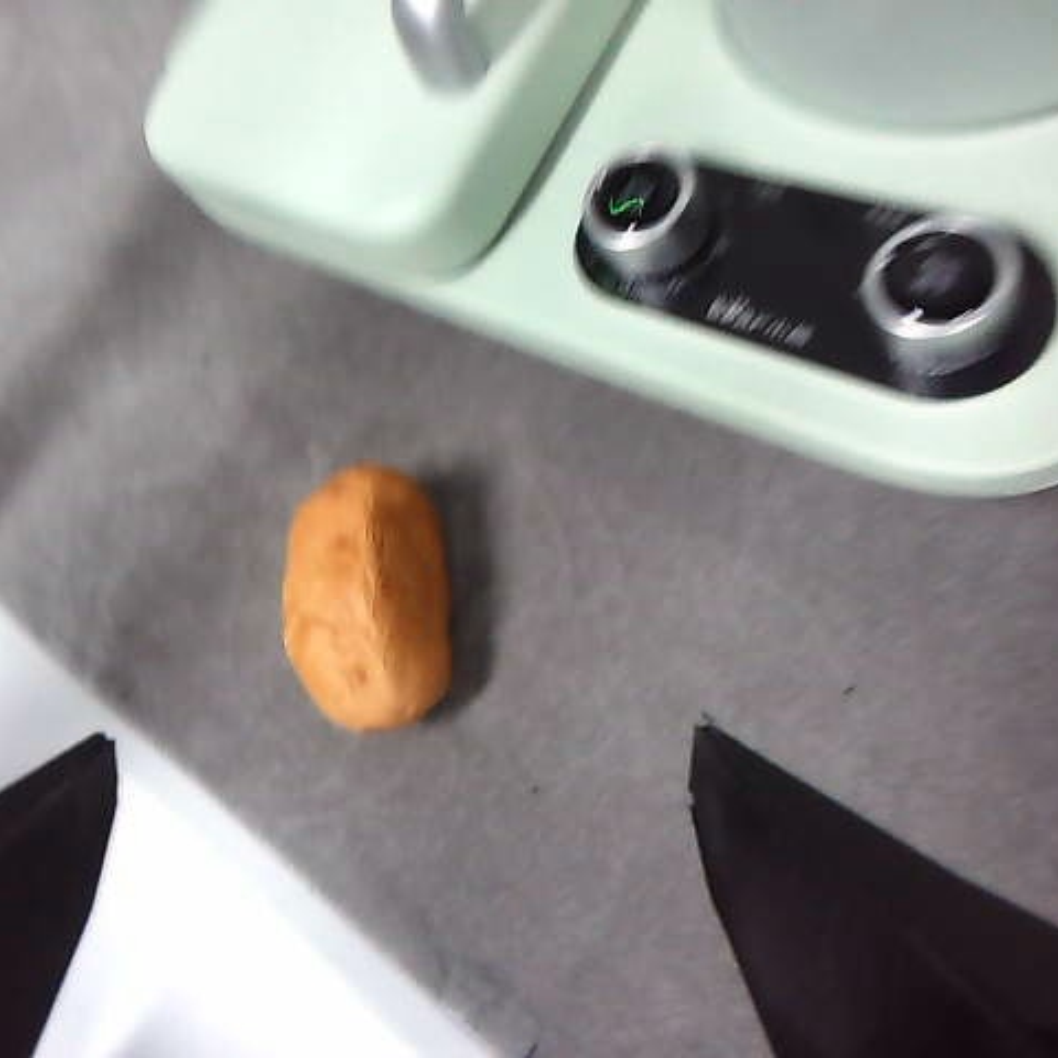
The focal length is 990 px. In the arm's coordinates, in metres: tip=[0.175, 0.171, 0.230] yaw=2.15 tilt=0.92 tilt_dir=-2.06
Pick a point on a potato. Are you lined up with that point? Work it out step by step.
Potato: pixel (371, 598)
Where the gripper would land if lowered straight down: (781, 874)
Offset right in the image ≈ -0.106 m
Offset up in the image ≈ 0.084 m
Image right, in the arm's axes = (cos(yaw), sin(yaw)) = (cos(2.15), sin(2.15)) = (-0.547, 0.837)
Image up, in the arm's axes = (-sin(yaw), cos(yaw)) = (-0.837, -0.547)
Move = offset right * image right + offset up * image up = -0.106 * (-0.547, 0.837) + 0.084 * (-0.837, -0.547) = (-0.012, -0.135) m
Target = tip + move = (0.175, 0.171) + (-0.012, -0.135) = (0.163, 0.036) m
Length of the move = sqrt((-0.012)^2 + (-0.135)^2) = 0.136 m
Lined up (within 0.02 m)? 0.136 >= 0.02, so no
